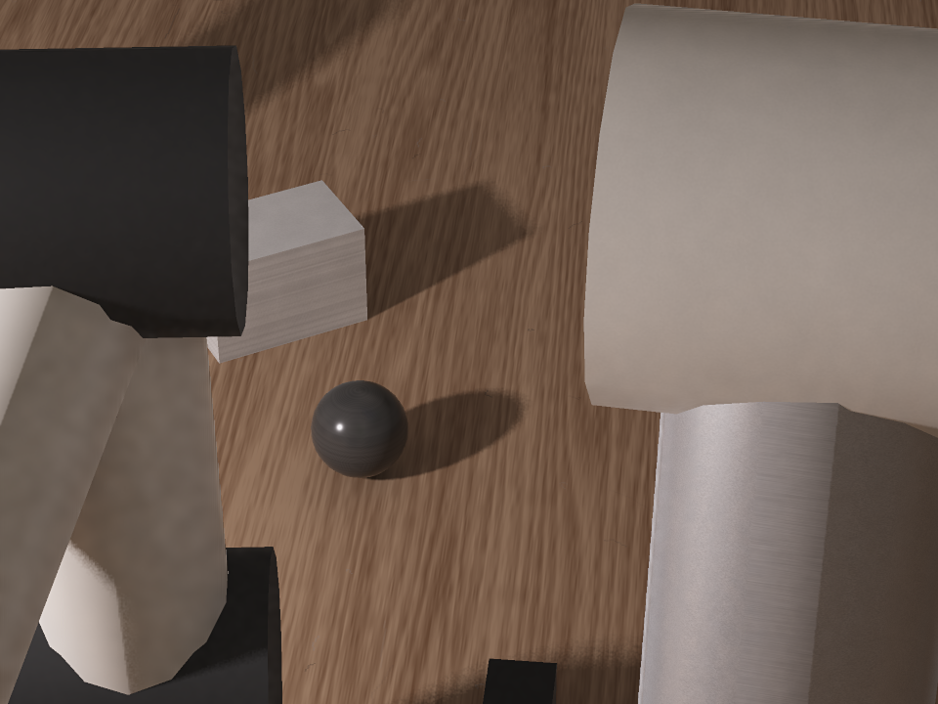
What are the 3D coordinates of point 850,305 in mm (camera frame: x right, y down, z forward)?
(90, -11, 593)

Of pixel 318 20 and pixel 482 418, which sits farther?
pixel 318 20

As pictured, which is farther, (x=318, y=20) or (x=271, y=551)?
(x=318, y=20)

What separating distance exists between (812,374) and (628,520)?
0.41 metres

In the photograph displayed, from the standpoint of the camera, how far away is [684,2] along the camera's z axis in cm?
136.8

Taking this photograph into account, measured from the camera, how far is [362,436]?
101.2 cm

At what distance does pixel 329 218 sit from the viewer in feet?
3.63

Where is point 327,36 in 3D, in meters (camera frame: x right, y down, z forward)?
(-0.075, -0.167, 1.339)

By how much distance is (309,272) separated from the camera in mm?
1099

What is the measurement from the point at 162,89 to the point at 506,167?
23.40 inches

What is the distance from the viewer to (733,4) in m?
1.37

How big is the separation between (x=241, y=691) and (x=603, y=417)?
34.2 cm

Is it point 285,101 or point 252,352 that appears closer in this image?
point 252,352

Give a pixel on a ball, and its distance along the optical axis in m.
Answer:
(360, 428), 1.012 m

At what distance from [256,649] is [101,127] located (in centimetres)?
19.3

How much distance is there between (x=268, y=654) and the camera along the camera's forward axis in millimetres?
765

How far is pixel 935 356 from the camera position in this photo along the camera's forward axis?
595 mm

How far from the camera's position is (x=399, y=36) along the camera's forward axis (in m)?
1.34
